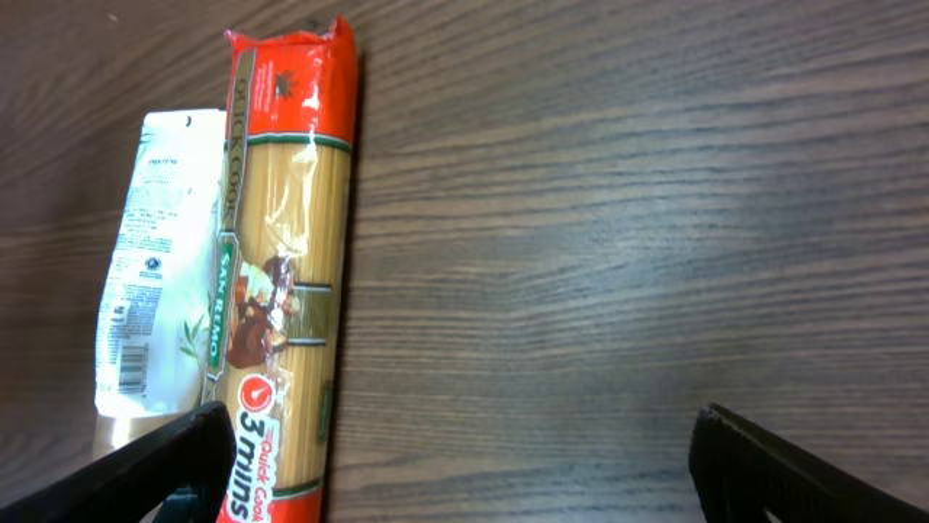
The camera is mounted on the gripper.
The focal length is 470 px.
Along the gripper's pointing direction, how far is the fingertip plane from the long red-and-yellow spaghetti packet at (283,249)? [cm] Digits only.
15.0
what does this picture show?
a packet of san remo quick cook spaghetti and a white tube lying side by side on a dark wooden surface, with two black gripper fingers at the bottom.
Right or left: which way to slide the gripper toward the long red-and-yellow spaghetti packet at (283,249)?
left
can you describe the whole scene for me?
a long pasta packet with red ends lies on a wood-grain surface, right beside a white tube with printed text and a barcode. both are on the left, and the rest of the surface is bare. the dark tips of a gripper poke in from the bottom corners.
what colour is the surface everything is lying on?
dark brown
